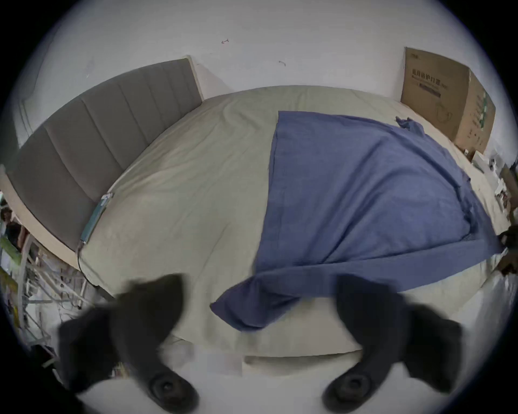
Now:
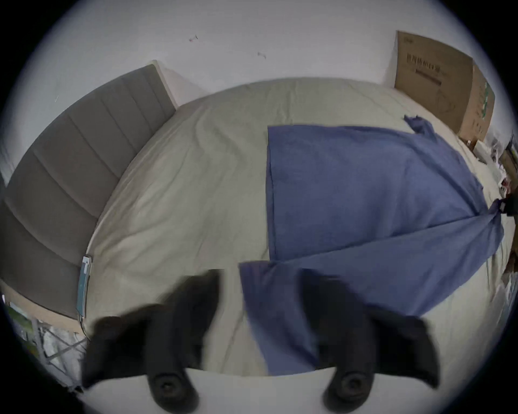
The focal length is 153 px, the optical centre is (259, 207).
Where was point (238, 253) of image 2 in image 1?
[248, 168]
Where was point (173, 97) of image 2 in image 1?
[201, 91]
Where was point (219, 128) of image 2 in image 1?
[242, 112]
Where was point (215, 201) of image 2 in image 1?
[236, 146]
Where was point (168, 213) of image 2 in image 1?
[198, 154]
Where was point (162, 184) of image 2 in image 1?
[194, 141]
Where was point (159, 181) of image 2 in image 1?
[191, 140]
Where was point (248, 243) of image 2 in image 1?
[256, 164]
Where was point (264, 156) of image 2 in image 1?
[273, 127]
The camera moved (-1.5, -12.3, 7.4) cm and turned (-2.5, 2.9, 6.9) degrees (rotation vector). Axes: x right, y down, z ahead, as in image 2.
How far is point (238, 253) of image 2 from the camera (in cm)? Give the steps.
Same point in image 1: (248, 168)
Lens distortion: small
With the camera's turn undone = (248, 168) rotated by (2.5, -2.9, -6.9) degrees = (235, 163)
Disparity in y = 163 - 253 = -90 px
Pixels from centre = 163 - 207 = -44 px
Depth = (focal length × move down - pixels from centre × move ahead) / disparity = (153 × (-12.3) - (-44) × 7.4) / (-90) = (-1881.9 - (-325.6)) / (-90) = -1556.3 / (-90) = 17.3 cm
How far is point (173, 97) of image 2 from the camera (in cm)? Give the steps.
Same point in image 1: (201, 91)
Lens distortion: too large to triangulate
Depth by eye ≈ 70.0 cm
